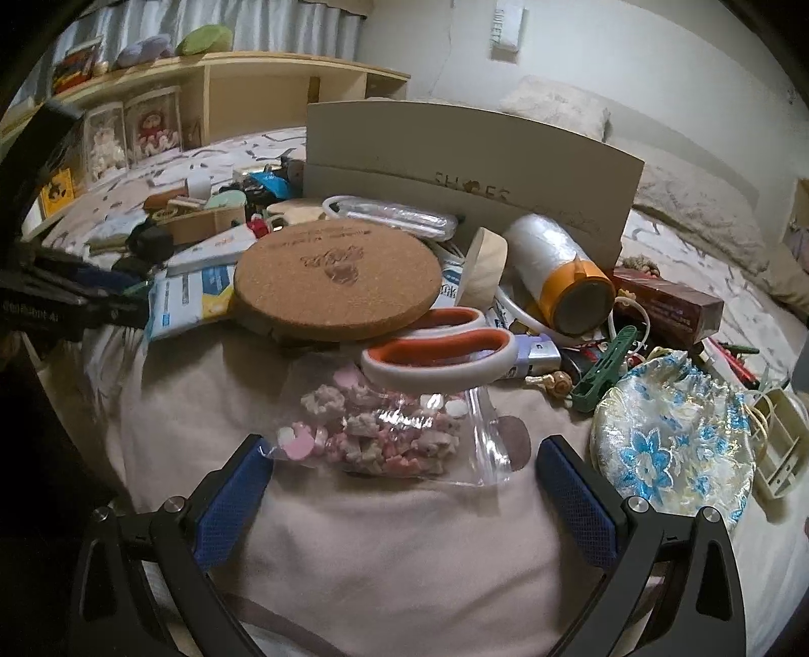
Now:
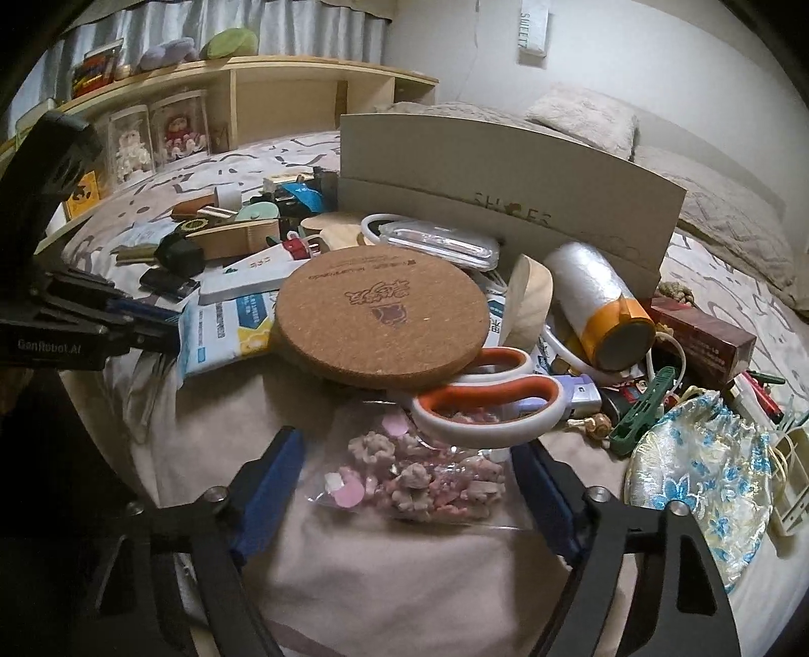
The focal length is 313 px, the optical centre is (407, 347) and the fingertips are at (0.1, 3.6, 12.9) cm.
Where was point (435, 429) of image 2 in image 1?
[382, 376]
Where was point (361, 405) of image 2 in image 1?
[314, 361]
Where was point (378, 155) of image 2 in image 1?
[342, 141]
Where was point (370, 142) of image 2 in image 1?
[334, 128]
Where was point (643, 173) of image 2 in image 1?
[602, 147]
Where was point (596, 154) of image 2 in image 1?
[556, 131]
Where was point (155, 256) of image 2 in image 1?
[126, 245]
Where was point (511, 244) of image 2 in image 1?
[470, 220]
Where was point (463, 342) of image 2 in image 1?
[413, 297]
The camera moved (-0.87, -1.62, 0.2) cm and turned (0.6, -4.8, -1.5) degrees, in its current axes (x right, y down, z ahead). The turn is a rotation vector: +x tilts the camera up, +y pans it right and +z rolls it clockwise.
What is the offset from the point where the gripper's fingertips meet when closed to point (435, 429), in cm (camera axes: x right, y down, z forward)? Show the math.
Match in image 1: (382, 376)
Lens distortion: small
With the camera's turn undone = (382, 376) rotated by (-0.6, 4.8, 1.5) degrees = (407, 379)
Parallax in y = 379 − 429 = -50 px
Pixels from centre = 379 − 347 = 32 px
Depth = (focal length × move down − pixels from centre × move ahead) ÷ parallax = (313 × (-1.62) − 32 × 0.2) ÷ (-50) = (-507.06 − 6.4) ÷ (-50) = -513.46 ÷ (-50) = 10.3 cm
Right of the camera = (x − centre x) × depth ÷ focal length = (435 − 407) × 10.3 ÷ 313 = 0.9 cm
Down from the camera = (y − centre y) × depth ÷ focal length = (429 − 347) × 10.3 ÷ 313 = 2.7 cm
From the fingertips = (right, down, depth) − fingertips = (0.9, 2.7, 10.3) − (0.1, 3.6, 12.9) = (0.8, -0.9, -2.6) cm
Between the fingers? maybe
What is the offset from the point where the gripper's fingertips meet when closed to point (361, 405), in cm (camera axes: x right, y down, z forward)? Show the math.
Match in image 1: (314, 361)
Lens distortion: small
With the camera's turn undone = (314, 361) rotated by (-0.6, 4.8, 1.5) degrees = (342, 362)
Parallax in y = 362 − 405 = -43 px
Pixels from centre = 362 − 347 = 15 px
Depth = (focal length × move down − pixels from centre × move ahead) ÷ parallax = (313 × (-1.62) − 15 × 0.2) ÷ (-43) = (-507.06 − 3) ÷ (-43) = -510.06 ÷ (-43) = 11.9 cm
Right of the camera = (x − centre x) × depth ÷ focal length = (361 − 407) × 11.9 ÷ 313 = -1.7 cm
Down from the camera = (y − centre y) × depth ÷ focal length = (405 − 347) × 11.9 ÷ 313 = 2.2 cm
From the fingertips = (right, down, depth) − fingertips = (-1.7, 2.2, 11.9) − (0.1, 3.6, 12.9) = (-1.8, -1.4, -1.0) cm
Between the fingers? maybe
